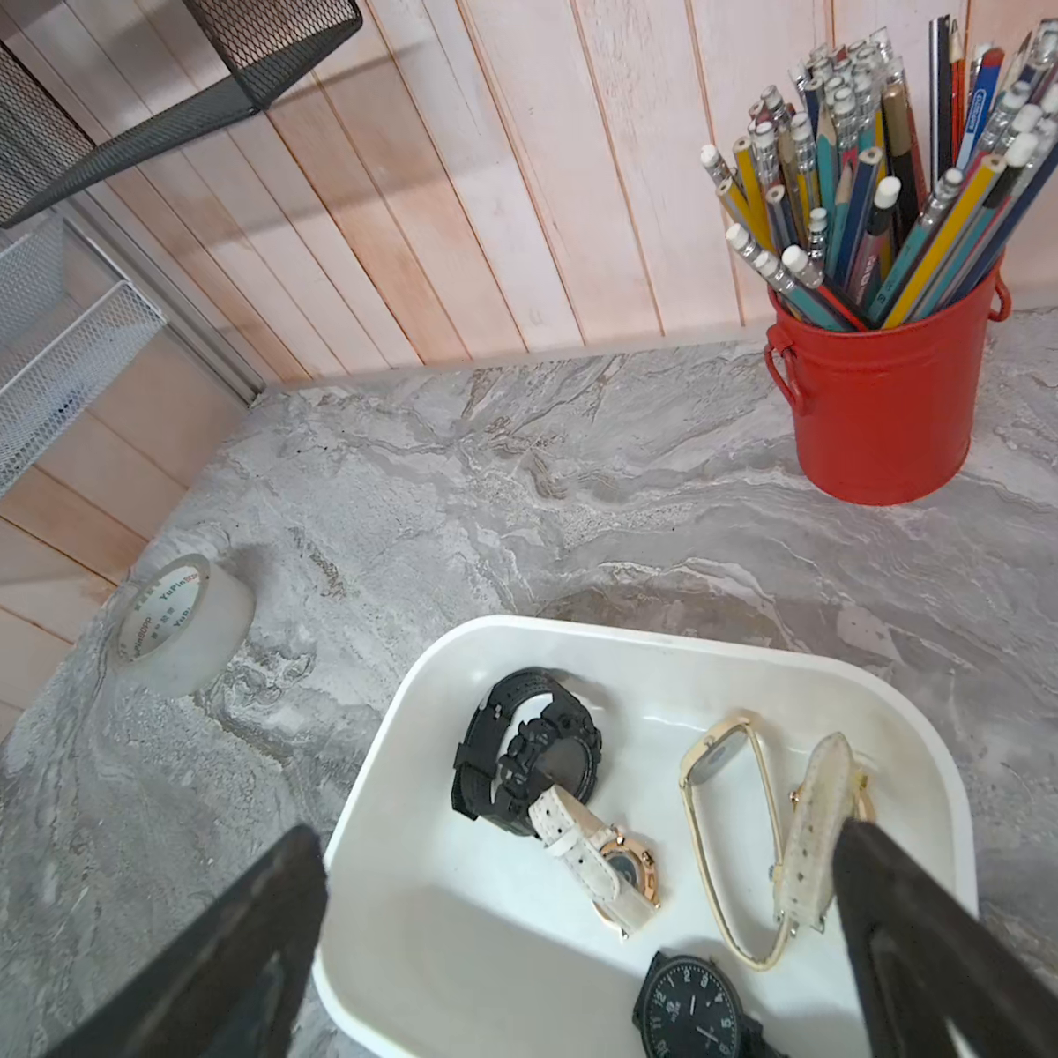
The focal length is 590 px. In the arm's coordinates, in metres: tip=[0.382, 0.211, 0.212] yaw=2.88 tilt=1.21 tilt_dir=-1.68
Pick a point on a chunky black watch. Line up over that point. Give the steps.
Chunky black watch: at (553, 755)
Where the gripper would land: (779, 988)
Error right in the image ≈ -0.081 m
Error up in the image ≈ 0.082 m
Image right, in the arm's axes = (cos(yaw), sin(yaw)) = (cos(2.88), sin(2.88)) = (-0.966, 0.259)
Image up, in the arm's axes = (-sin(yaw), cos(yaw)) = (-0.259, -0.966)
Move = error right × image right + error up × image up = -0.081 × (-0.966, 0.259) + 0.082 × (-0.259, -0.966) = (0.057, -0.100) m
New position = tip + move = (0.382, 0.211) + (0.057, -0.100) = (0.439, 0.111) m
Distance to move = √(0.057² + (-0.100)²) = 0.115 m
Lined up to begin with (within 0.02 m)? 0.115 ≥ 0.02, so no
